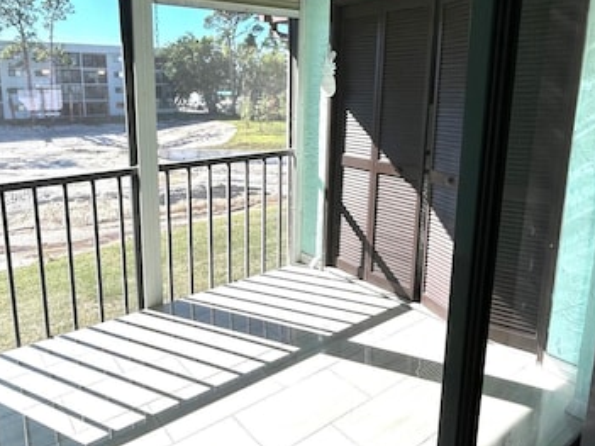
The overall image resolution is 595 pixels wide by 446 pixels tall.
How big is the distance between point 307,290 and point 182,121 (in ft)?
4.85

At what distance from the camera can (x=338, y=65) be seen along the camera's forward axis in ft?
10.3

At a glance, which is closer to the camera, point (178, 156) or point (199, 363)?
point (199, 363)

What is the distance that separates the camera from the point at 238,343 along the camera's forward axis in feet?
8.59

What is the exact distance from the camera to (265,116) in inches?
130

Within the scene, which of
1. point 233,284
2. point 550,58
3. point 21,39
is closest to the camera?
point 550,58

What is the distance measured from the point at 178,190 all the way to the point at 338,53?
1.49 metres

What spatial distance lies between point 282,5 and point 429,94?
121cm

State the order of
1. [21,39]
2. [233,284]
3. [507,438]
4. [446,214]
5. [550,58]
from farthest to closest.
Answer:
[233,284] > [446,214] > [21,39] > [507,438] > [550,58]

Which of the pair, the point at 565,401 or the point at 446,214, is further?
the point at 446,214

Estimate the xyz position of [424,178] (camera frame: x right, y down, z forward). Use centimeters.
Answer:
(75, -29, 286)

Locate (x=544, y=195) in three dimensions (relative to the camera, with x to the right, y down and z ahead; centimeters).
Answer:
(78, -10, 157)

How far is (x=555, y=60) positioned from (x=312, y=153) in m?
2.22

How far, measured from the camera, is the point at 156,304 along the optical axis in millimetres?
2929

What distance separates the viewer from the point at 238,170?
3.32m

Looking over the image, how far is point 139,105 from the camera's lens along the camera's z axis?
8.22ft

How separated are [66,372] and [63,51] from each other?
1686 mm

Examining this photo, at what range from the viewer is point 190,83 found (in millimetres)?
2766

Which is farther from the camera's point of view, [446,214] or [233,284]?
[233,284]

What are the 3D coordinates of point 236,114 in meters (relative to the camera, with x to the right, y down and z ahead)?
(-0.46, -0.79, 3.13)

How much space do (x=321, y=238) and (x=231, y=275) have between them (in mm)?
754

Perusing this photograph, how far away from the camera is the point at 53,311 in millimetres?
2718

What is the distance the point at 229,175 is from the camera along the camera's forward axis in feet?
10.8
